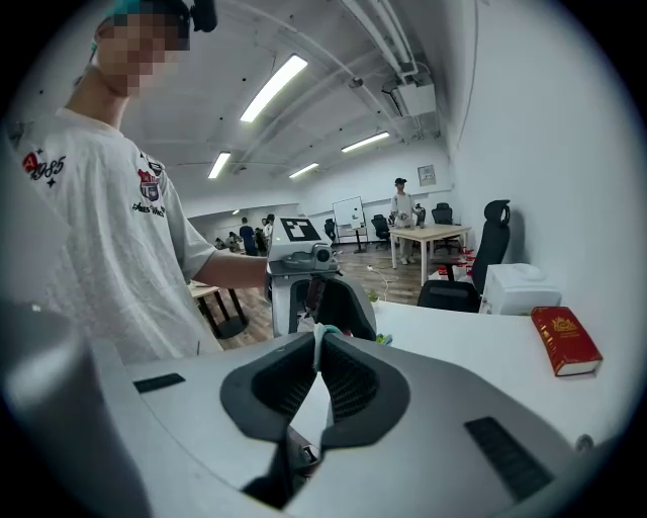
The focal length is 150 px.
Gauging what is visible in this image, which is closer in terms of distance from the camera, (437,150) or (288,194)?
(437,150)

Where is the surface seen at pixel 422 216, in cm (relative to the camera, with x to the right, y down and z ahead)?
(233.0, -94.6, 309.3)

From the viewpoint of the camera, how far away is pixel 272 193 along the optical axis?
5455 millimetres

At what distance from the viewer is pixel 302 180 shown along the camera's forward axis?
20.563 feet

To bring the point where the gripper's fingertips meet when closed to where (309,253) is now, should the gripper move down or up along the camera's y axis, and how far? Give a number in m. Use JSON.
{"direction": "up", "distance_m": 0.058}

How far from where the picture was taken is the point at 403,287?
7.126ft

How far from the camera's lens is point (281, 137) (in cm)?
330.1

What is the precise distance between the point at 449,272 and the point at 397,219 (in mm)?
1954

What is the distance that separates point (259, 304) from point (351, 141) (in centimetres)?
483.4

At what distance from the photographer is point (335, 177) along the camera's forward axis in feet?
17.661

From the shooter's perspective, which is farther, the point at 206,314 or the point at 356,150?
the point at 356,150

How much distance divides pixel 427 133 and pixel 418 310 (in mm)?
5334

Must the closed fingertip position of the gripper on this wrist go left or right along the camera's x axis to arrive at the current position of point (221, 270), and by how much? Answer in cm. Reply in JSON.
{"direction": "left", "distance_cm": 23.1}

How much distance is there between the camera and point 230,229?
493.0 centimetres

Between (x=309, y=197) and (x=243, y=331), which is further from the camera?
(x=309, y=197)

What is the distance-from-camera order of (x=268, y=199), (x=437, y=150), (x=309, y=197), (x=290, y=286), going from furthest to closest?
(x=309, y=197)
(x=268, y=199)
(x=437, y=150)
(x=290, y=286)

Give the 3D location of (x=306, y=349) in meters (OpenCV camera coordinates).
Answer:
(-0.009, 0.060, 0.090)

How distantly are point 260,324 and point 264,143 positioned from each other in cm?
406.9

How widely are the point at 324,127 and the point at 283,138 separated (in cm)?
108.4

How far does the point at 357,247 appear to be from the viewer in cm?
537.0

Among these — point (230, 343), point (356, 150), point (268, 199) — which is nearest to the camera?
point (230, 343)

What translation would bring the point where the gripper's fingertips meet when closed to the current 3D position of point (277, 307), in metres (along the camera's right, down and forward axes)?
(-0.037, -0.003, 0.039)

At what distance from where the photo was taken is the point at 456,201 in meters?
3.293

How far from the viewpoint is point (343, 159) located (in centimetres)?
490.3

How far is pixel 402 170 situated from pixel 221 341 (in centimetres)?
590.2

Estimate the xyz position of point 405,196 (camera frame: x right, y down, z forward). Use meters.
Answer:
(1.742, -1.237, 2.787)

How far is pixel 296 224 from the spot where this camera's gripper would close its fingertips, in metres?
0.161
